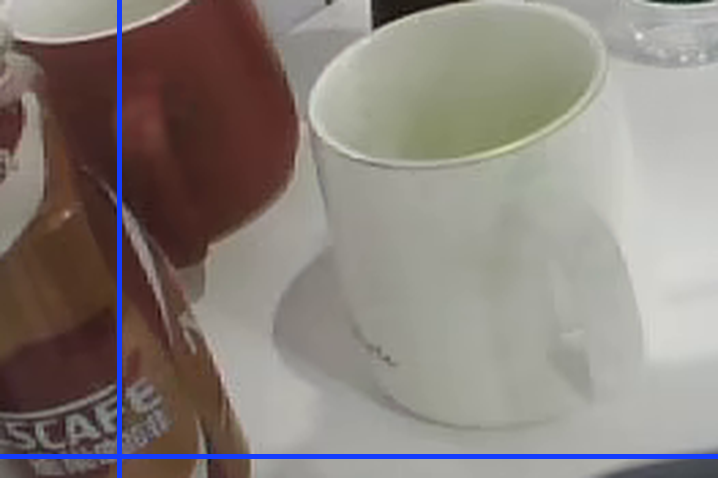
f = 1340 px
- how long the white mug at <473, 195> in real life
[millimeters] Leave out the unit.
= 118
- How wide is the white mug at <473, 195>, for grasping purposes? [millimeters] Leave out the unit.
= 78
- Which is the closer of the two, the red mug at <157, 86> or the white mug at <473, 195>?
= white mug
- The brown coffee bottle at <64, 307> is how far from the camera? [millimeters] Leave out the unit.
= 299
